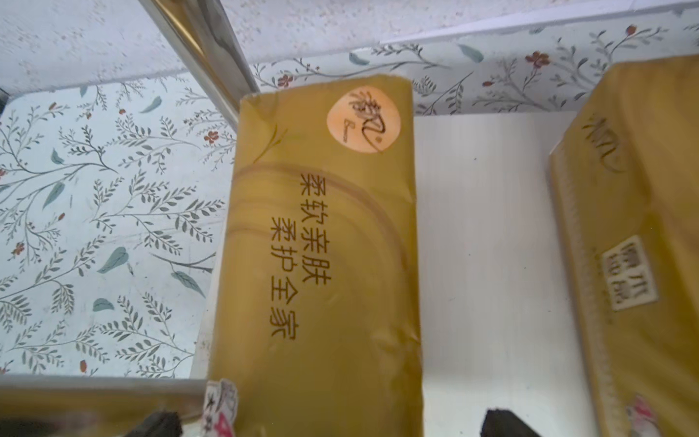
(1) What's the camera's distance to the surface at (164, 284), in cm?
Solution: It's 28 centimetres away.
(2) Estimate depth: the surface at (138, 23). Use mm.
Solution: Looks like 351 millimetres.
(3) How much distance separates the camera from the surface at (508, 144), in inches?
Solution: The surface at (508, 144) sits about 8 inches away.
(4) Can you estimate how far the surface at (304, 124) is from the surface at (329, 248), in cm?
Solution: Best guess: 5 centimetres.
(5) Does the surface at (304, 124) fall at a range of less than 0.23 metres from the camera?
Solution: Yes.
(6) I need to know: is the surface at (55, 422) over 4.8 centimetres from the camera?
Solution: Yes.
